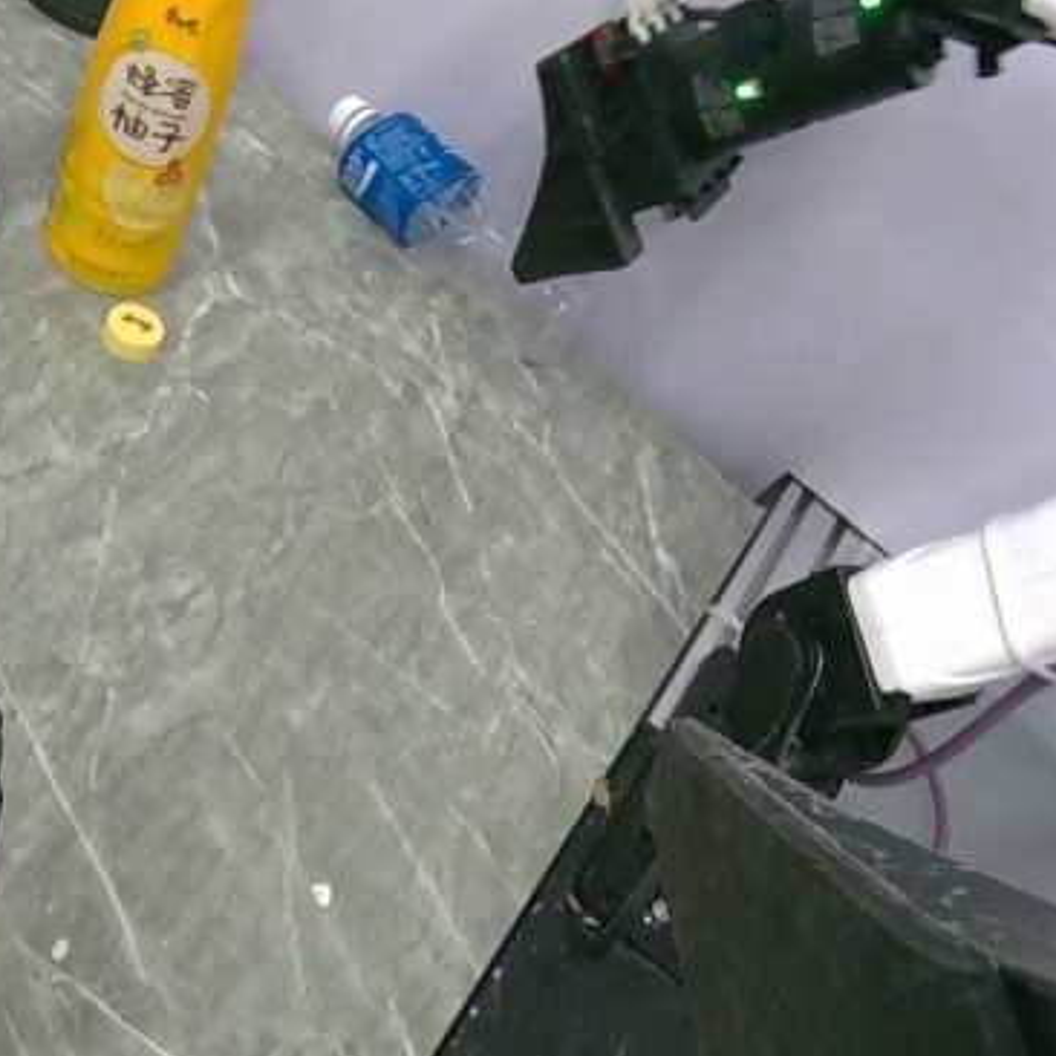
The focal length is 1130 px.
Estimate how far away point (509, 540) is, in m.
0.618
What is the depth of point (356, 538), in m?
0.570
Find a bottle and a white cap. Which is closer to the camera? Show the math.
Bottle: pixel (165, 59), depth: about 48.9 cm
White cap: pixel (353, 116), depth: about 73.4 cm
Depths: 48.9 < 73.4
Answer: bottle
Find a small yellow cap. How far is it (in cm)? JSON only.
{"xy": [134, 333], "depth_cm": 57.1}
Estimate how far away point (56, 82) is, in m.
0.671
